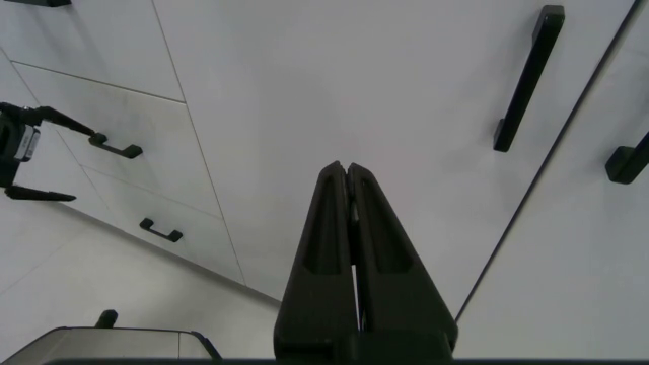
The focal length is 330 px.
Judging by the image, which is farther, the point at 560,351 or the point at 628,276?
the point at 560,351

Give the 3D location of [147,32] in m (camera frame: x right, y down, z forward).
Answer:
(-0.188, -0.160, 0.349)

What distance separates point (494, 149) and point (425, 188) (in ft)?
0.291

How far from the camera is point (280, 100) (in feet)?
1.095

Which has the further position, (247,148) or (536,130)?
(247,148)

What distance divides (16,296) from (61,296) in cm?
11.3

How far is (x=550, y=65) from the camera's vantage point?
0.219 meters

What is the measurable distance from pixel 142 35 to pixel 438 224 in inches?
15.01

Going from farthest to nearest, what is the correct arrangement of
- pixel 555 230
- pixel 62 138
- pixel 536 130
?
pixel 62 138
pixel 555 230
pixel 536 130

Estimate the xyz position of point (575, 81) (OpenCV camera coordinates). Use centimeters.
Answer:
(16.9, -6.8, 22.0)

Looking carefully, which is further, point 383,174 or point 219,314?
point 219,314

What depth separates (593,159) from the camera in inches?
9.76

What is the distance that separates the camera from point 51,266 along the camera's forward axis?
33.56 inches

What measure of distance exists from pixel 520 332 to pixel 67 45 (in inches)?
27.27

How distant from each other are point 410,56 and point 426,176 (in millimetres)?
120

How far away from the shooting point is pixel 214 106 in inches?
14.94

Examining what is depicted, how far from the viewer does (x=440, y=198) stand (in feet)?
1.096

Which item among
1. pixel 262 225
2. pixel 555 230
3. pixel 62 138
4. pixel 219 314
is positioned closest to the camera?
pixel 555 230

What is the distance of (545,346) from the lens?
0.421 m

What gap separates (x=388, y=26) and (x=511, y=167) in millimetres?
156

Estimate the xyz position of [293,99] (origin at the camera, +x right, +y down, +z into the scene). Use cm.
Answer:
(-3.0, -8.2, 32.6)

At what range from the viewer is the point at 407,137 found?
301 mm

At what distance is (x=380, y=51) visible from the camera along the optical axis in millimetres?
260
